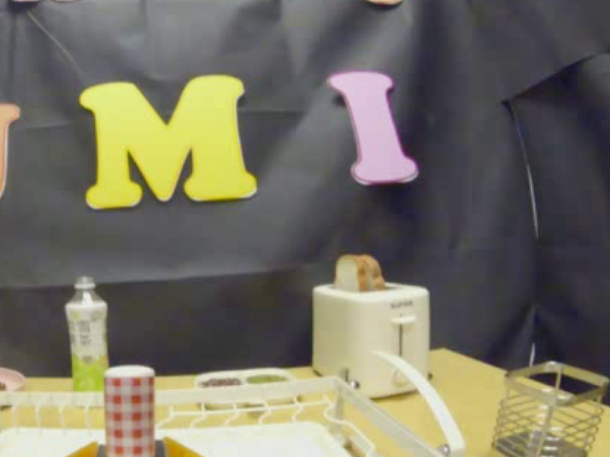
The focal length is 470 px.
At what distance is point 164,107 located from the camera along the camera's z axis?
3.086 feet

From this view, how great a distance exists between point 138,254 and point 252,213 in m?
0.249

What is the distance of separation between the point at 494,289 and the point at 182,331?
748 mm

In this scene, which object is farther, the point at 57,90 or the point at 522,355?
the point at 522,355

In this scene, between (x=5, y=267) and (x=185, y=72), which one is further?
(x=185, y=72)

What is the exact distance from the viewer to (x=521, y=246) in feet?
3.668

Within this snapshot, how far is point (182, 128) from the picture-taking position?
37.21 inches

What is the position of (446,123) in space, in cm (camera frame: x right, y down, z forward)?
(37.4, -29.5, 112.8)

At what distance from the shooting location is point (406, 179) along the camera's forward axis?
42.21 inches

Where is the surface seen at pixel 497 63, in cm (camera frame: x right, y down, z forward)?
(58.9, -51.6, 117.1)

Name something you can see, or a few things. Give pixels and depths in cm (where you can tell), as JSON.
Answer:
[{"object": "white dish rack", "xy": [3, 456], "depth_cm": 34.0}, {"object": "wire basket", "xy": [549, 424]}, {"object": "bottle", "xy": [85, 333], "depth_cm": 58.9}, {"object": "white toaster", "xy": [368, 336], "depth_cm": 64.0}]

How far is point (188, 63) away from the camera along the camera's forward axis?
971mm

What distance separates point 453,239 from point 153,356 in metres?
0.731

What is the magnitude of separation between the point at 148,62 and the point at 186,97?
129mm

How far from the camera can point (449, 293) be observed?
3.466 feet

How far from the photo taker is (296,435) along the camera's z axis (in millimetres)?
465

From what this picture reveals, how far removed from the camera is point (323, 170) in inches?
39.99

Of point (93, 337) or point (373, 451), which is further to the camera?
point (93, 337)
